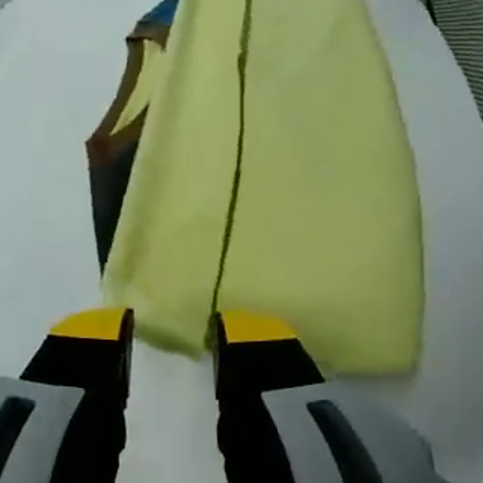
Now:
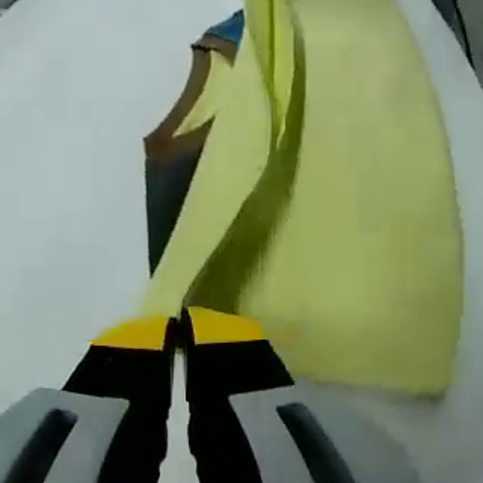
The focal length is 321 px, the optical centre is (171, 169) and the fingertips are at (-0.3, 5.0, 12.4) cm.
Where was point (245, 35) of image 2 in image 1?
[178, 16]
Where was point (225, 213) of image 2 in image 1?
[171, 203]
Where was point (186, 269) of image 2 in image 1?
[134, 261]
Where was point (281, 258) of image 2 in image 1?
[233, 240]
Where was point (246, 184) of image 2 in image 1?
[194, 170]
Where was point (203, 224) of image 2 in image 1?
[144, 218]
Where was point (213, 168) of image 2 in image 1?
[150, 159]
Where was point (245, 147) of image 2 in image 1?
[187, 130]
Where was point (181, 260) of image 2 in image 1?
[129, 253]
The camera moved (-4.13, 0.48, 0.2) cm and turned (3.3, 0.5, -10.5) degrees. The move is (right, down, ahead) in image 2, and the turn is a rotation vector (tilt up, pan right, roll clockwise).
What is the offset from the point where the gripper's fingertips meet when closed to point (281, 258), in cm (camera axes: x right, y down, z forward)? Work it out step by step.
In image 1: (233, 240)
Lens distortion: too large to triangulate
Depth: about 15.0 cm
Right of the camera: about 5.5 cm
Down from the camera: about 4.5 cm
From the fingertips = (right, down, depth) - fingertips = (5.5, 4.5, 15.0) - (-0.3, 5.0, 12.4) = (5.8, -0.5, 2.6) cm
Between the fingers? no
